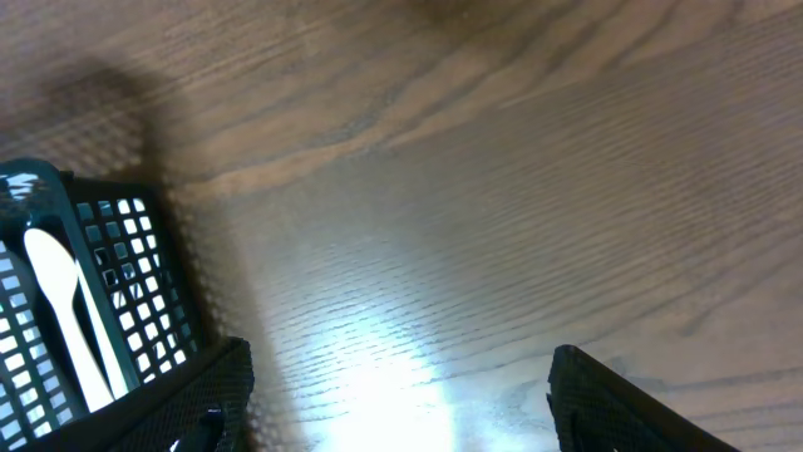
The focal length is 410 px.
**camera image wise should i go up or down to be aiming at the white utensil handle at (x=90, y=377)**
down

**I need to know whether the spoon at (x=52, y=259) is less than 10 centimeters from the hand's fingertips.**
no

**left or right for the white utensil handle at (x=90, y=377)**
left

**How far must the jaws travel forward to reach the level of the white utensil handle at (x=90, y=377)? A rough figure will do.**
14 centimeters

